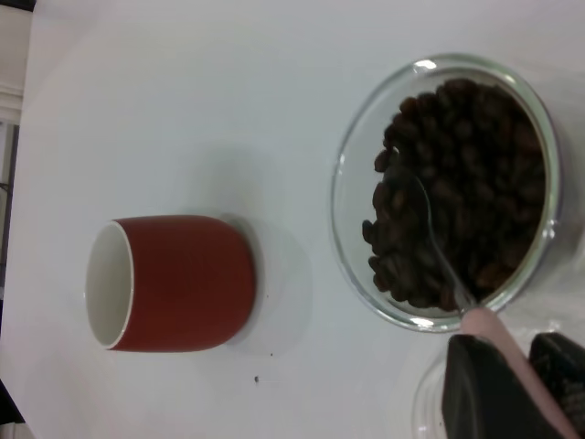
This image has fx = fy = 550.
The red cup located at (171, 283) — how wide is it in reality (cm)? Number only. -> 11.1
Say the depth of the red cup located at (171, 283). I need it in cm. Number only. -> 32.7
